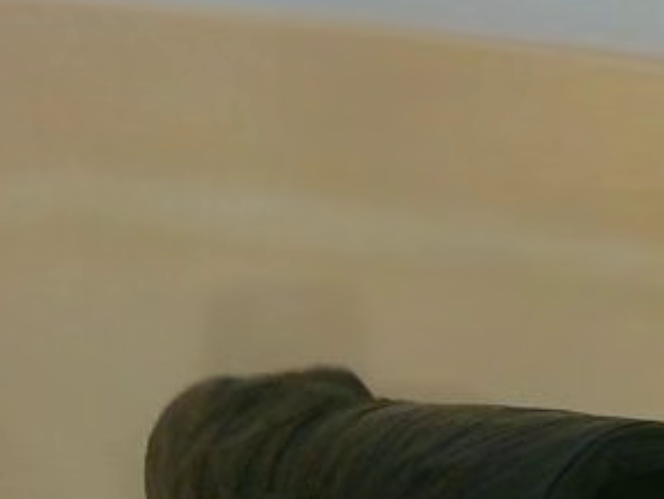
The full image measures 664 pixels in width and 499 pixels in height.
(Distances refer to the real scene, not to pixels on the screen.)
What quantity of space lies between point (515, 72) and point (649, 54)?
0.130 feet

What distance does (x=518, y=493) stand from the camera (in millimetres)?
129

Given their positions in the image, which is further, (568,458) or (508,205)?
(508,205)

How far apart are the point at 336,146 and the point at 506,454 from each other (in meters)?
0.184

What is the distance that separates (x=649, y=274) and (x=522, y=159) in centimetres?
5.8

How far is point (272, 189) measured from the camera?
0.324m

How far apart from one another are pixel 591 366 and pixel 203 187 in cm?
14.8

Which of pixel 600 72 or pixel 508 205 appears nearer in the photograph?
pixel 600 72

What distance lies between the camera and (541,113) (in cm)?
28.2

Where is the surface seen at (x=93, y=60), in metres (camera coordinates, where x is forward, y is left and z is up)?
(0.297, 0.073, 0.058)

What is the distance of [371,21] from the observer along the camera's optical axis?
0.277 meters

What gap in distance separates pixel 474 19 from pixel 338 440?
148 mm

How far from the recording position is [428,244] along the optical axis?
314mm

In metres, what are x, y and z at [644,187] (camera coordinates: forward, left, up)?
(0.293, -0.104, 0.021)

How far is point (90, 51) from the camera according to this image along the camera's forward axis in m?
0.294

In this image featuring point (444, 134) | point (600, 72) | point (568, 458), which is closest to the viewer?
point (568, 458)

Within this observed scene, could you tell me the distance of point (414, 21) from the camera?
0.897 ft

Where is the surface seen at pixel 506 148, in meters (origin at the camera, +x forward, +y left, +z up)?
(0.295, -0.058, 0.033)

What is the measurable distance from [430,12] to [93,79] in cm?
11.0

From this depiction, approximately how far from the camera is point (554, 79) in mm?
271

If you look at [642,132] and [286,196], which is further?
[286,196]

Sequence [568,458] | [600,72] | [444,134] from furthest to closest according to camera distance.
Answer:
[444,134] > [600,72] > [568,458]

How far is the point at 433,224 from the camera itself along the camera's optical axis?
12.42 inches
